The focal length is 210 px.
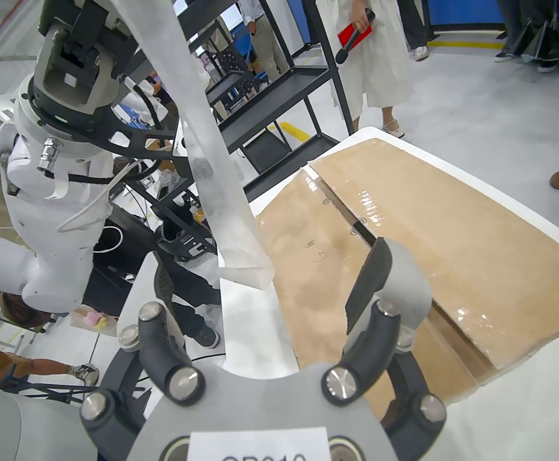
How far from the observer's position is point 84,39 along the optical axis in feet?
0.324

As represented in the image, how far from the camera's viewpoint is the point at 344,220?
25.1 centimetres

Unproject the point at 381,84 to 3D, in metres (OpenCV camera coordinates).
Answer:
(0.595, -0.811, 1.112)

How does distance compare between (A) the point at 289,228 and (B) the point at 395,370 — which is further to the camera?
(A) the point at 289,228

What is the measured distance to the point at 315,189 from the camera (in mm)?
303

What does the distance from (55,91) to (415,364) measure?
248 mm

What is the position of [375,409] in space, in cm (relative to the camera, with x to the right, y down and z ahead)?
(7.3, 12.9, 14.6)

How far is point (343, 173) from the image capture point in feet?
0.955

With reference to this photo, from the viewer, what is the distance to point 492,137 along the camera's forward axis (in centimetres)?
107.7

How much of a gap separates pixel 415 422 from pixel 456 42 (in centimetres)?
304.0

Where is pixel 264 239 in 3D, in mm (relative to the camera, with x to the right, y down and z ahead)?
(-16, 17, 327)

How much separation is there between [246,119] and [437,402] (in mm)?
875

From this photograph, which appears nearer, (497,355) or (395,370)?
(395,370)

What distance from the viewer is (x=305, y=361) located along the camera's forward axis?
0.199m

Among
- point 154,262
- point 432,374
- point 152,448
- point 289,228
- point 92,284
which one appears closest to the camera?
point 152,448

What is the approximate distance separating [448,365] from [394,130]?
1716 millimetres

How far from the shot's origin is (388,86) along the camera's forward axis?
1.113 metres

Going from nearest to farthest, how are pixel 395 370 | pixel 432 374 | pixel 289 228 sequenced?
1. pixel 395 370
2. pixel 432 374
3. pixel 289 228

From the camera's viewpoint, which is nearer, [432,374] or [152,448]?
[152,448]

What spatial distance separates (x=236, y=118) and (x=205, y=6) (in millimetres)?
391

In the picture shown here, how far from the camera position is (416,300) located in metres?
0.075

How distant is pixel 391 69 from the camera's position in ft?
3.430

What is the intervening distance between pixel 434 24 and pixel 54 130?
3.199 m
